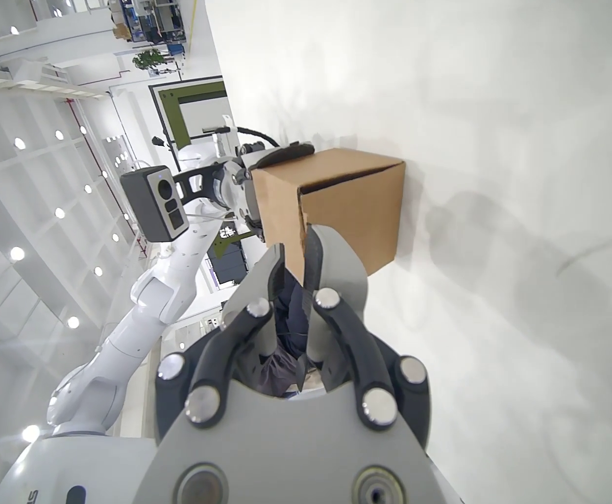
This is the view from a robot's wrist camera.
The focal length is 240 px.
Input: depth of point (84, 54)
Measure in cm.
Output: The depth is 358.0 cm.
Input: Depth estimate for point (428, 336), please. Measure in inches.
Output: 7.5 in from the camera.
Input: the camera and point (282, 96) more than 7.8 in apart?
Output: yes
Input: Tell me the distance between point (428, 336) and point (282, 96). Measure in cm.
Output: It comes to 30.2 cm.
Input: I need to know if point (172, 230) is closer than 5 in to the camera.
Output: no
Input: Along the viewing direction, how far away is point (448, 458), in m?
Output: Around 0.231 m.
